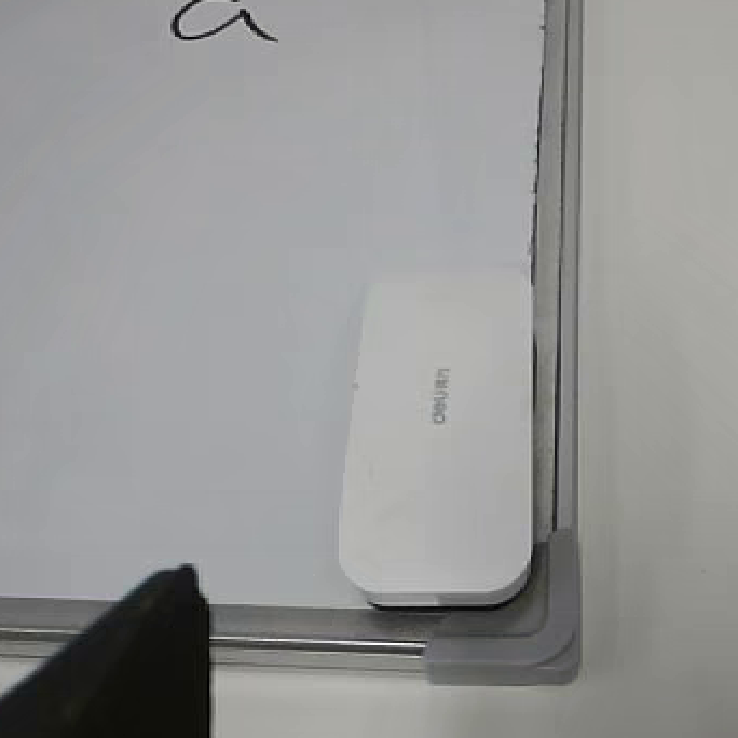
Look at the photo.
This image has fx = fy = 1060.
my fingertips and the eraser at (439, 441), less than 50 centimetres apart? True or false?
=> true
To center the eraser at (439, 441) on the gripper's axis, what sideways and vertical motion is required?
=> 1.0 centimetres to the left, then 7.9 centimetres down
